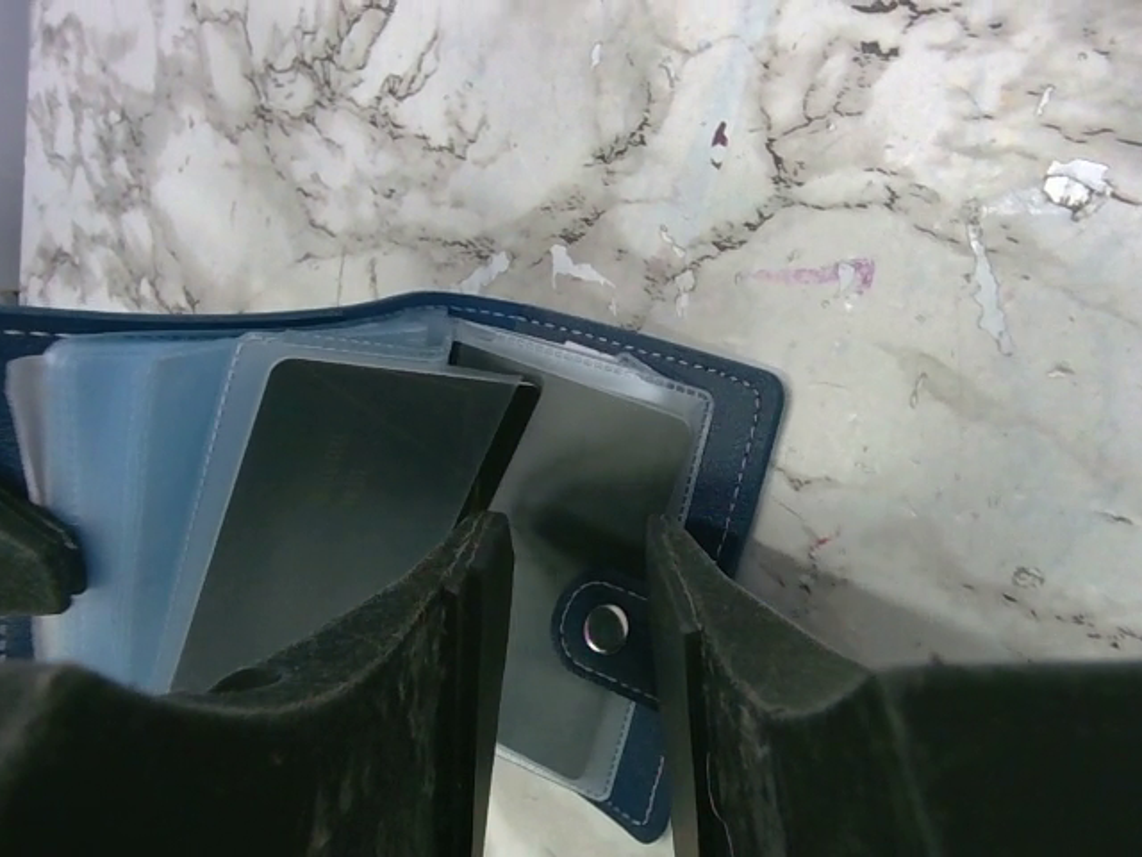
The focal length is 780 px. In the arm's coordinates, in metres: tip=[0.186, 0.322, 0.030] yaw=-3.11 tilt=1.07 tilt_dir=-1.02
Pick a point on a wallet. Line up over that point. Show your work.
Wallet: at (256, 454)
Where the gripper would land: (616, 525)
Gap right in the picture ≈ -0.018 m
Gap up in the picture ≈ 0.016 m
Picture right, in the arm's axes = (cos(yaw), sin(yaw)) = (cos(-3.11), sin(-3.11)) = (-1.000, -0.032)
Picture up, in the arm's axes = (-sin(yaw), cos(yaw)) = (0.032, -1.000)
Move = gap right * picture right + gap up * picture up = -0.018 * (-1.000, -0.032) + 0.016 * (0.032, -1.000) = (0.019, -0.015) m
Goal = tip + move = (0.186, 0.322) + (0.019, -0.015) = (0.205, 0.307) m
Length of the move = sqrt(0.019^2 + (-0.015)^2) = 0.024 m
Lined up already (within 0.02 m)? 0.024 >= 0.02, so no
